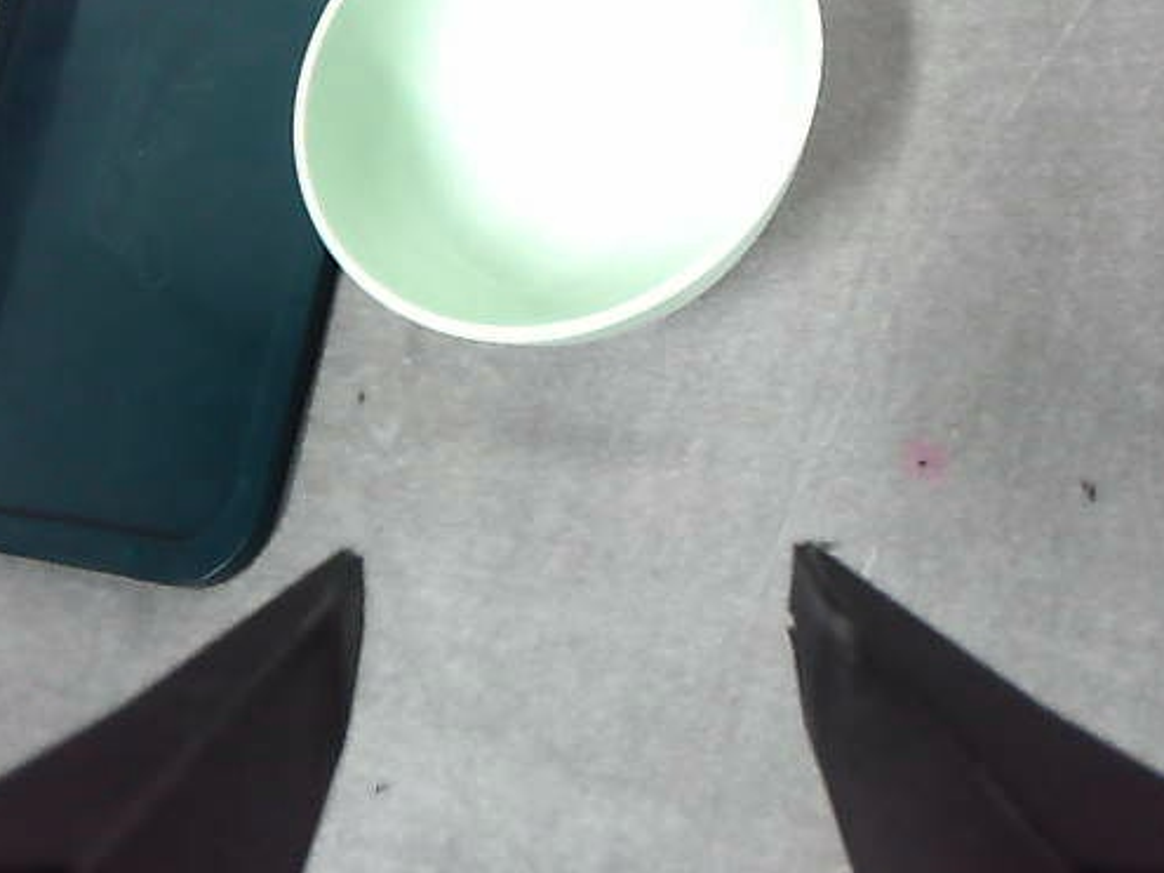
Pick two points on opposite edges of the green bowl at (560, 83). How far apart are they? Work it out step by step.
Physical size ≈ 13.5 cm
Edge pixels: (299, 91), (817, 91)
Size in pixels = 817 − 299 = 518 px
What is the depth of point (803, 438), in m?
0.274
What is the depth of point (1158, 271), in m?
0.260
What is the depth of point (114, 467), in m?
0.328
